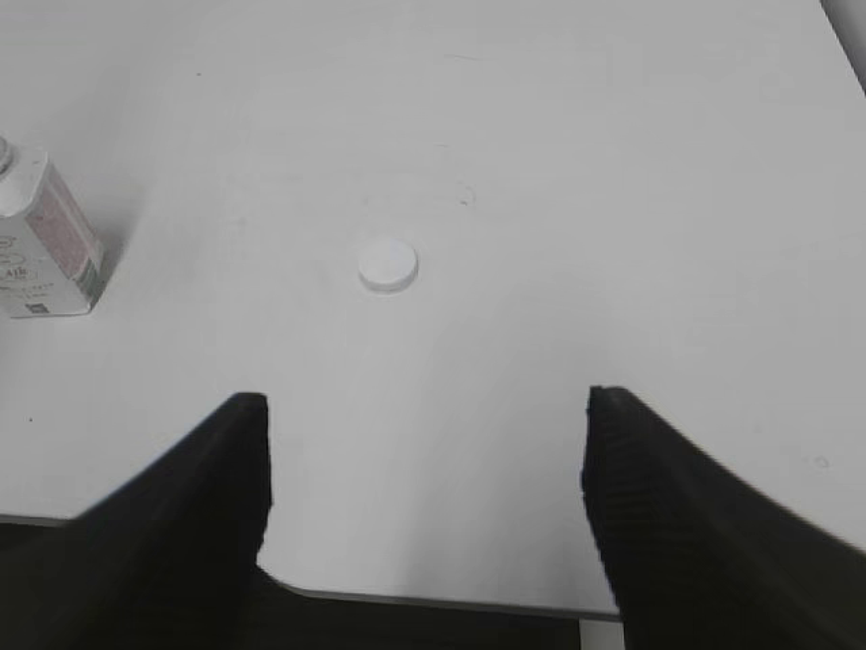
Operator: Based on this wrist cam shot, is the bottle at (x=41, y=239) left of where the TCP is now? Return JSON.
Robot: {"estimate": true}
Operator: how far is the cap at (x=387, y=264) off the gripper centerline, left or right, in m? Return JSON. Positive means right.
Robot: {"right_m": -0.022}
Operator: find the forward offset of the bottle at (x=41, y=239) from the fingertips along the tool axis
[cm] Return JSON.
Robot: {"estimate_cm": 24.9}
